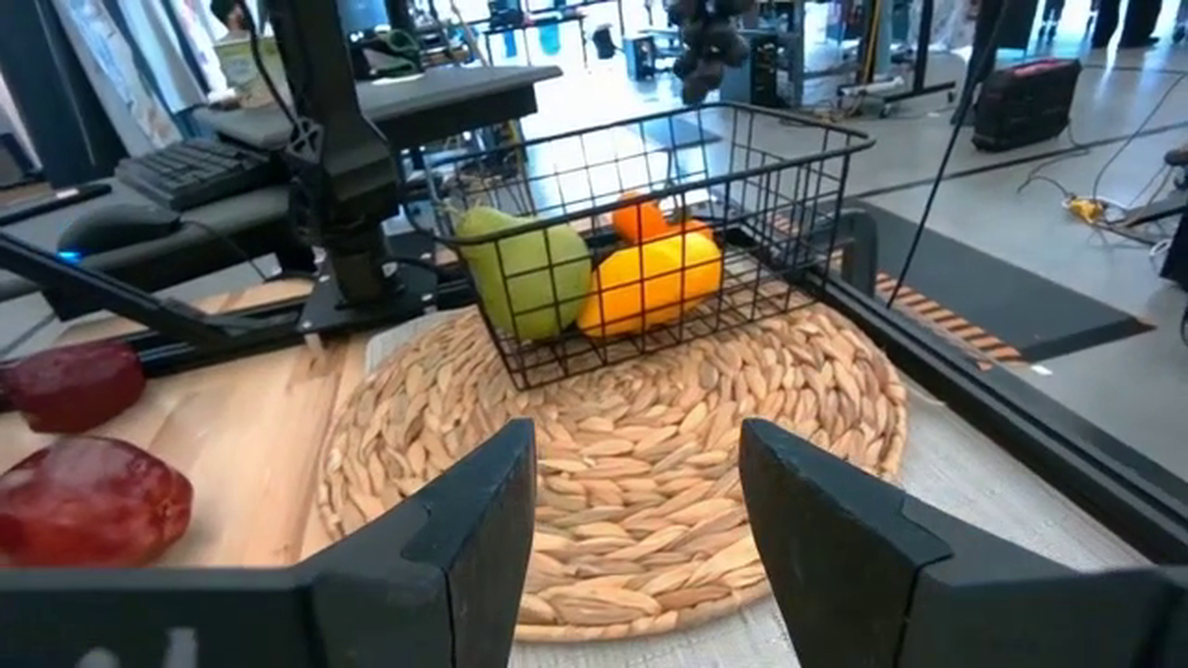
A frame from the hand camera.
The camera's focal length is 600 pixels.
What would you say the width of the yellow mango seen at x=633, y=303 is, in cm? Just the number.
5.5

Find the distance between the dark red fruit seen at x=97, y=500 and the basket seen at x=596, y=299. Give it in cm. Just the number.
29.1

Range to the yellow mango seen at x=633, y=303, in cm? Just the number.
40.1

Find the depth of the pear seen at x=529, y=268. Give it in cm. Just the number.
36.3

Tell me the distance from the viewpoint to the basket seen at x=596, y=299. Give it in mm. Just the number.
396

